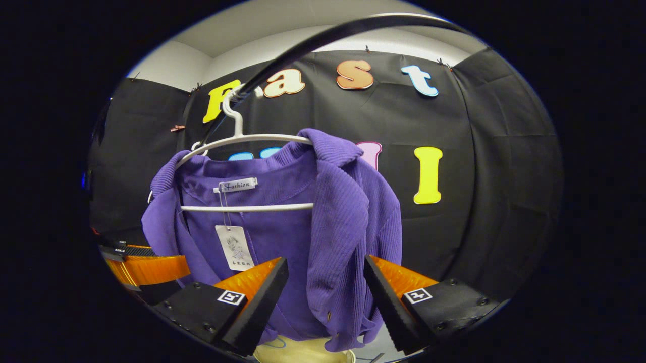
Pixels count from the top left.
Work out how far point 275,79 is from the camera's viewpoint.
673 mm
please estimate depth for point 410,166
622 mm
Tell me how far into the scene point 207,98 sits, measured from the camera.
689 mm
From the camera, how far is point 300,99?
666 mm
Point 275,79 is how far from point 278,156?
796 mm
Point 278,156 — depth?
209 mm
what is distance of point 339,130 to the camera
652 mm
